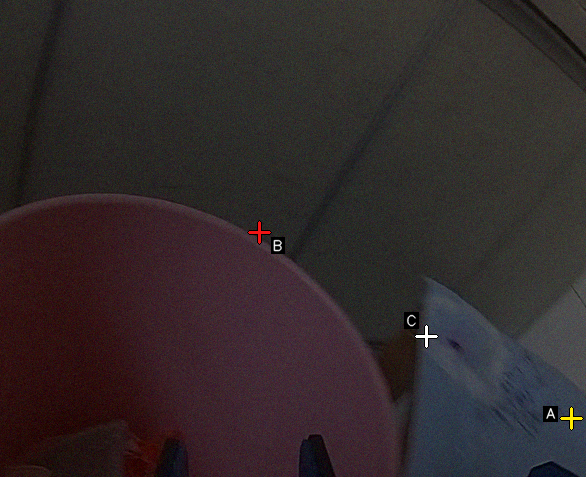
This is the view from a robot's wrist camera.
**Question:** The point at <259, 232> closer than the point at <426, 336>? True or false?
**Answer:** false

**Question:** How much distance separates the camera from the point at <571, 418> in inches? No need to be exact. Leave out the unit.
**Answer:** 12

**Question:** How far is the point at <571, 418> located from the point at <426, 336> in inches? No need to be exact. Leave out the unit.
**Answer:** 6

